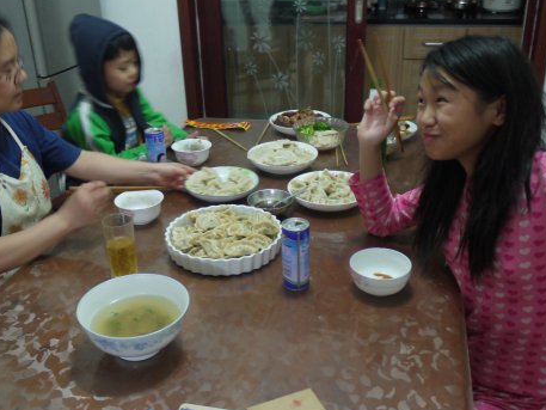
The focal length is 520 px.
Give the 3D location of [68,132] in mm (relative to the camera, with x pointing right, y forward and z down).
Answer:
(-778, 1952, -277)

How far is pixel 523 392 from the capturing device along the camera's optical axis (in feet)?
3.79

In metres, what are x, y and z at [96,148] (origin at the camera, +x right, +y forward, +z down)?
(-0.65, 1.90, -0.21)

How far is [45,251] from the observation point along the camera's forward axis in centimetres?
124

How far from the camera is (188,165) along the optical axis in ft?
5.80

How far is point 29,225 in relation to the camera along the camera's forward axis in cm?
142

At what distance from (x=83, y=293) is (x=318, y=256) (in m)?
0.52

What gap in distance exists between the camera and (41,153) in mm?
1588

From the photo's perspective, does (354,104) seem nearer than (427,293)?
No

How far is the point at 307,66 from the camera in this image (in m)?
3.65

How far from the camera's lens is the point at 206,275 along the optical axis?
3.71ft

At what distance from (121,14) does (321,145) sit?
2.17 metres

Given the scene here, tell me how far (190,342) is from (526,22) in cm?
318

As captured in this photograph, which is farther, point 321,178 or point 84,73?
point 84,73

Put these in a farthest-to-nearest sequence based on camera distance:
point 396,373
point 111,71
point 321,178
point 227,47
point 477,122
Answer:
point 227,47
point 111,71
point 321,178
point 477,122
point 396,373

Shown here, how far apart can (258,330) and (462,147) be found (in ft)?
1.84

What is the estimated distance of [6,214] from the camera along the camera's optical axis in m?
1.34

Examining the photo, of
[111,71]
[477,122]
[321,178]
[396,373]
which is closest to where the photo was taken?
[396,373]

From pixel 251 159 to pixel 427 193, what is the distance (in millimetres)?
660

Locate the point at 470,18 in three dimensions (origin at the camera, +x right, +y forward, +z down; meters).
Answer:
(1.45, 3.86, -1.38)

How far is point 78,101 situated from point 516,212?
1.56 metres

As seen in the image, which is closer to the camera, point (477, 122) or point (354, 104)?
point (477, 122)

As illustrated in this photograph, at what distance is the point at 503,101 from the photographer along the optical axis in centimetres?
103
